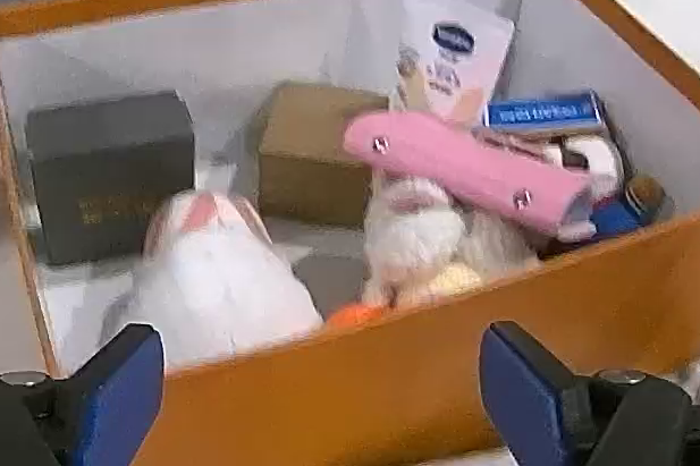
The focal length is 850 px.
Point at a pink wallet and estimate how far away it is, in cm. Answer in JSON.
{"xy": [470, 169], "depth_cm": 33.7}
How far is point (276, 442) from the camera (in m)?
0.26
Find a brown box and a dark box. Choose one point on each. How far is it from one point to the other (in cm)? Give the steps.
Brown box: pixel (317, 152), depth ~ 40.5 cm
Dark box: pixel (109, 175), depth ~ 36.3 cm
Difference across the image ~ 9.1 cm
Depth difference = 40.5 - 36.3 = 4.2 cm
Straight-line distance = sqrt(difference across the image**2 + depth difference**2) = sqrt(9.1**2 + 4.2**2) = 10.0 cm
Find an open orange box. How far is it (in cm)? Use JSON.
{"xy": [441, 356], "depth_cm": 26.1}
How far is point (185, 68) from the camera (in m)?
0.41
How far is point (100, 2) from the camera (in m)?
0.38
